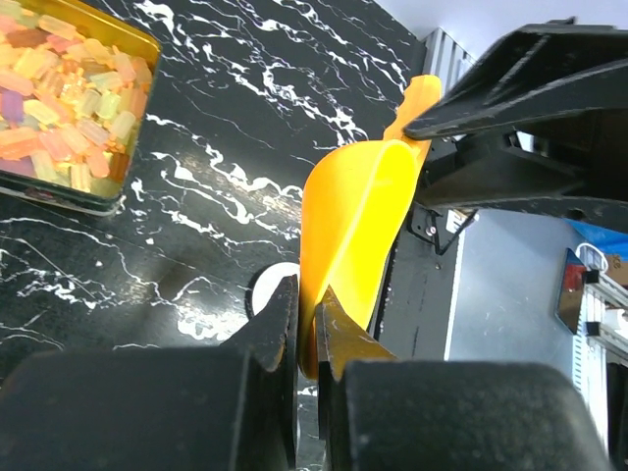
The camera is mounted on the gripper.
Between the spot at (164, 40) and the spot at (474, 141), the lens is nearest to the spot at (474, 141).
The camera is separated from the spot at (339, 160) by 16cm.
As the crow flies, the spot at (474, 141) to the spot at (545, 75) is 5cm.
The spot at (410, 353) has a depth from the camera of 51cm.
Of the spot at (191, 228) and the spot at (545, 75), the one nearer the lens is the spot at (545, 75).
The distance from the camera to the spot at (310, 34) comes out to 53cm.
